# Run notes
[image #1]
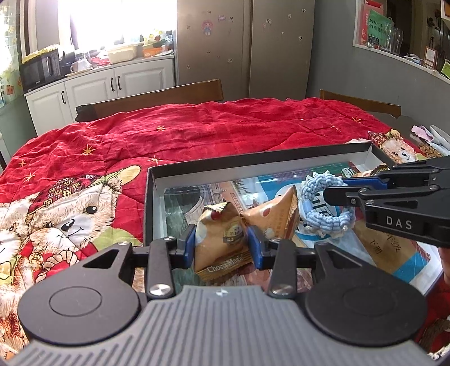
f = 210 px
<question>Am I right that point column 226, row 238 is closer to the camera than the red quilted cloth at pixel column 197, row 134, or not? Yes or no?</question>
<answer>Yes.</answer>
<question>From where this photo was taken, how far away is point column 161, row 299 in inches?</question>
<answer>2.1 inches.</answer>
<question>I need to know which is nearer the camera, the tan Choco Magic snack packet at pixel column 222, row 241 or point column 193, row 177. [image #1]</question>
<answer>The tan Choco Magic snack packet at pixel column 222, row 241.</answer>
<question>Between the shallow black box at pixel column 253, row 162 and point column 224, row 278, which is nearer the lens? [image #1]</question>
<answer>Point column 224, row 278.</answer>
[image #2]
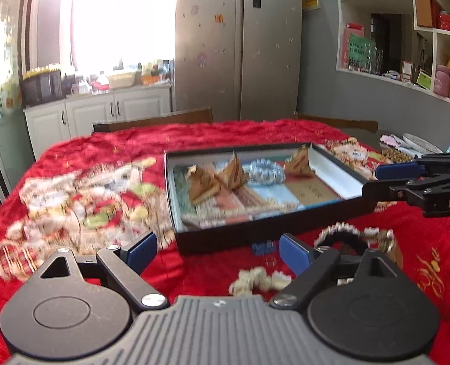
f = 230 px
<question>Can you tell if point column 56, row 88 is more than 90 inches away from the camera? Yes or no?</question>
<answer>No.</answer>
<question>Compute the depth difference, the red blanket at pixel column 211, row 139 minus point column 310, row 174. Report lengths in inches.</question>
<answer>6.3 inches.</answer>
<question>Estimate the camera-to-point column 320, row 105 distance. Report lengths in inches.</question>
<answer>57.4 inches.</answer>
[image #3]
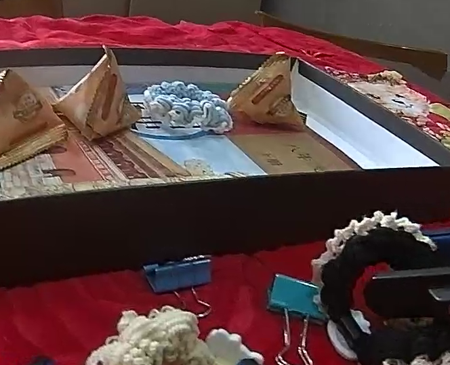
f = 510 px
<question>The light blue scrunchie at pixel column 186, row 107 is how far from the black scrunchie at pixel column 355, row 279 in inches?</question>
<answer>6.9 inches.</answer>
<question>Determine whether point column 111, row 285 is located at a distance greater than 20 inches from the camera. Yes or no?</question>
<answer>No.</answer>
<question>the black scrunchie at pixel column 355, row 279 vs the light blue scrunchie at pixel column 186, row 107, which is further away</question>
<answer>The light blue scrunchie.</answer>
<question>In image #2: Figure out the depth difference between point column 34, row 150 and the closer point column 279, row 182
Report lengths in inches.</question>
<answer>44.6 inches.</answer>
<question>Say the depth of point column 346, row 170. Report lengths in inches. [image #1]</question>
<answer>10.1 inches.</answer>
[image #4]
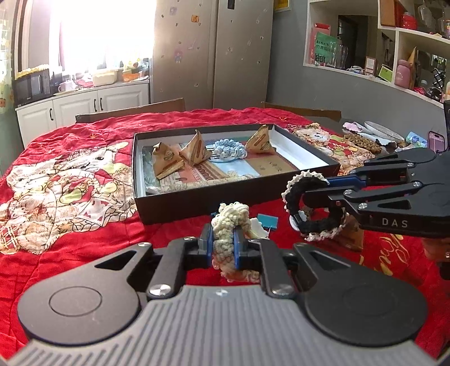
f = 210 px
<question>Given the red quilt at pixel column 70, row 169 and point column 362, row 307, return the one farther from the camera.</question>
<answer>The red quilt at pixel column 70, row 169.</answer>
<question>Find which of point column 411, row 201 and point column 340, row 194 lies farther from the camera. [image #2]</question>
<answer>Point column 340, row 194.</answer>
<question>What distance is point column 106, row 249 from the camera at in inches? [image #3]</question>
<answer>8.0 inches.</answer>
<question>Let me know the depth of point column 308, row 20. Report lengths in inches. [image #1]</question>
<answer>41.0 inches.</answer>
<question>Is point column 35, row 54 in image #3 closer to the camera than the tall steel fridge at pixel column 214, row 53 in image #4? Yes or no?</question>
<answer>Yes.</answer>
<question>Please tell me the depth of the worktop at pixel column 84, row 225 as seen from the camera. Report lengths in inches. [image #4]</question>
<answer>8.6 inches.</answer>
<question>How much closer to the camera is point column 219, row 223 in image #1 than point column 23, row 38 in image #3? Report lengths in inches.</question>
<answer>14.8 inches.</answer>
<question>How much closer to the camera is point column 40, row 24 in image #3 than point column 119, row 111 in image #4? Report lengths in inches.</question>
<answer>7.3 inches.</answer>
